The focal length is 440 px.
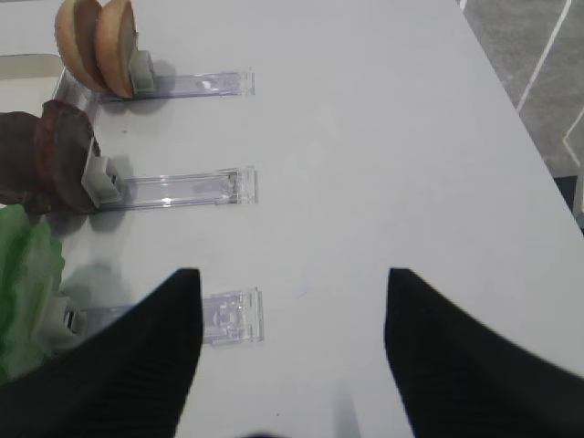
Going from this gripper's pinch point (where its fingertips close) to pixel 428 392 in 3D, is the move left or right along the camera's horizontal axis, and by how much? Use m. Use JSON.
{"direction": "right", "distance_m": 0.028}

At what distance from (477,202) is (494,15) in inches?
63.37

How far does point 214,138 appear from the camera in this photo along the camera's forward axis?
449mm

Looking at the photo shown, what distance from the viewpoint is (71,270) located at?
36.6cm

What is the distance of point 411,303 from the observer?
0.325 feet

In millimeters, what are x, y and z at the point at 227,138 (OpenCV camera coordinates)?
(-68, -68, 449)

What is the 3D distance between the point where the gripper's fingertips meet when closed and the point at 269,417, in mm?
214

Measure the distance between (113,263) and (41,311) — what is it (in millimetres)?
87

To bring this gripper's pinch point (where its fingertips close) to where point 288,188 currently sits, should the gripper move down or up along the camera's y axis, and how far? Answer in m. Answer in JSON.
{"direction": "up", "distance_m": 0.041}

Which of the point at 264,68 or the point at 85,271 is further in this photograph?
the point at 264,68

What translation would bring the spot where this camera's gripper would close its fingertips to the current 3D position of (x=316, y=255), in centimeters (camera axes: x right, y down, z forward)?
(1.8, 1.6, 24.8)

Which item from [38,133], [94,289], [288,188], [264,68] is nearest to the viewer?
[38,133]

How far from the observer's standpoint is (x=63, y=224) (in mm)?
393

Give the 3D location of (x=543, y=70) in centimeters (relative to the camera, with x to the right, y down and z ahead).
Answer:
(84.0, -45.5, 151.8)

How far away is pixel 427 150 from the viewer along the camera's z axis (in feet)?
1.426

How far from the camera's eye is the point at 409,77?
0.499 m

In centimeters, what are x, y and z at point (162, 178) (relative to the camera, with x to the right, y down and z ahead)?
(-12.4, -2.5, 42.0)

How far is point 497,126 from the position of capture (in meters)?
0.453

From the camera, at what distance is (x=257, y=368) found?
319mm

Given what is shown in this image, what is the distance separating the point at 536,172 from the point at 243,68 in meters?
0.324

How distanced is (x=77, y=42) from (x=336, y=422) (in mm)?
376

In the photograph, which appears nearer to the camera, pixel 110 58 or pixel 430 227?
pixel 430 227

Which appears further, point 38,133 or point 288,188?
point 288,188

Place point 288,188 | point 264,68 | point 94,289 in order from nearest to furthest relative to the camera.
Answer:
point 94,289 < point 288,188 < point 264,68

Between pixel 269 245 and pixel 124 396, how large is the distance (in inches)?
12.06

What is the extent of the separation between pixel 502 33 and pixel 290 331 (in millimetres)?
1674

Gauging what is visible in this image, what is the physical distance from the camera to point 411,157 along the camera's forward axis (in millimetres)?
430
